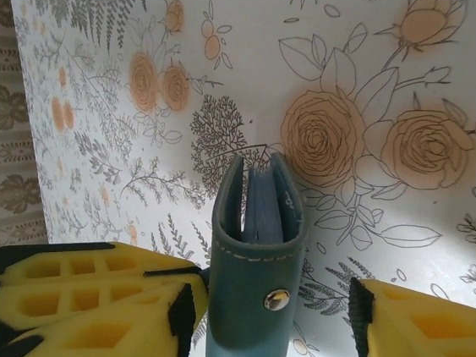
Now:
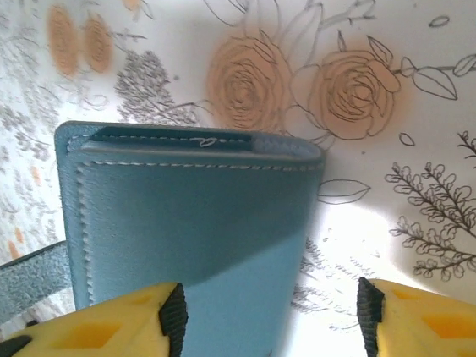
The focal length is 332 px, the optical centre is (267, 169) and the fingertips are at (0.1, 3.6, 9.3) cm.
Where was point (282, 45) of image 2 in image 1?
[357, 100]
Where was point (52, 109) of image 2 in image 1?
[127, 139]
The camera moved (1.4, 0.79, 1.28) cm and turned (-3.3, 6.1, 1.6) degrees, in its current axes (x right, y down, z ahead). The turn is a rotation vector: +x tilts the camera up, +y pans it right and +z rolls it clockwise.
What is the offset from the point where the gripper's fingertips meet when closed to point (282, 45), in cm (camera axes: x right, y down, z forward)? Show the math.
Same point in image 1: (357, 100)
Lens distortion: small
With the camera's turn undone = (357, 100) rotated by (3.3, -6.1, -1.6) degrees = (319, 80)
Shift in x = 319 − 282 = 37 px
Pixels from centre = 319 − 267 = 52 px
Depth = (focal length × move right − pixels from centre × move ahead) ÷ shift = (332 × 1.4 − 52 × 1.28) ÷ 37 = (464.8 − 66.56) ÷ 37 = 398.24 ÷ 37 = 10.8 cm
Right of the camera = (x − centre x) × depth ÷ focal length = (282 − 267) × 10.8 ÷ 332 = 0.5 cm
Down from the camera = (y − centre y) × depth ÷ focal length = (45 − 169) × 10.8 ÷ 332 = -4.0 cm
Offset = (right, down, depth) − fingertips = (0.5, -4.0, 10.8) − (0.1, 3.6, 9.3) = (0.4, -7.6, 1.5) cm
Between the fingers? no
